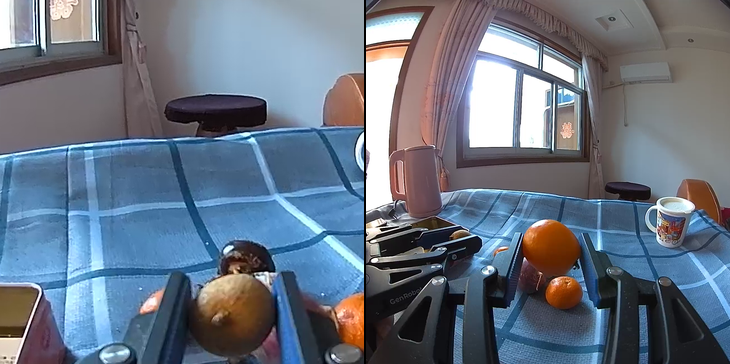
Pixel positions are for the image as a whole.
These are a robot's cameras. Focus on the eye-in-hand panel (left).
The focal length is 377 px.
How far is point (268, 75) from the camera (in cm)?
243.8
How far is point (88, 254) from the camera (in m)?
0.310
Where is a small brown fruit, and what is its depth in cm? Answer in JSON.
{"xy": [231, 316], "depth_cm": 10.2}
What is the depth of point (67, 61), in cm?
172.2
